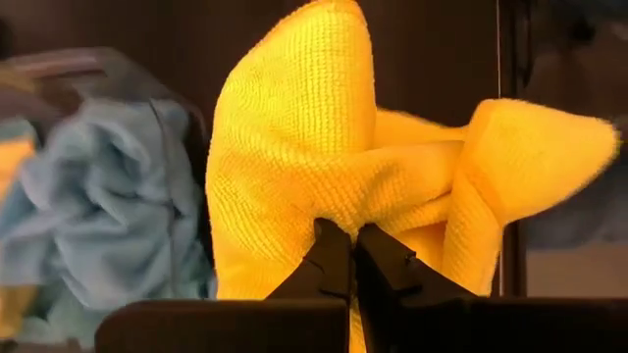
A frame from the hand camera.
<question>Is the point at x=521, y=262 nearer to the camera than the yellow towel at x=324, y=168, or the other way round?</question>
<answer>yellow towel at x=324, y=168</answer>
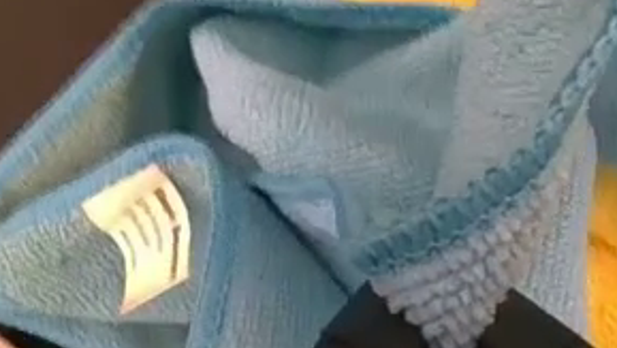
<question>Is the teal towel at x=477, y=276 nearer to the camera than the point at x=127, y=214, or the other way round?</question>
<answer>teal towel at x=477, y=276</answer>
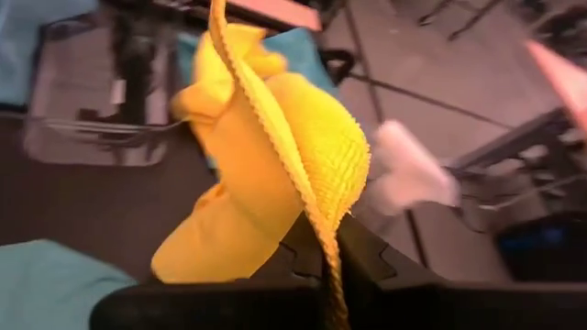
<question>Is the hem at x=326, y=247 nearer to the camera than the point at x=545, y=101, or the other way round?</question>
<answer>hem at x=326, y=247</answer>
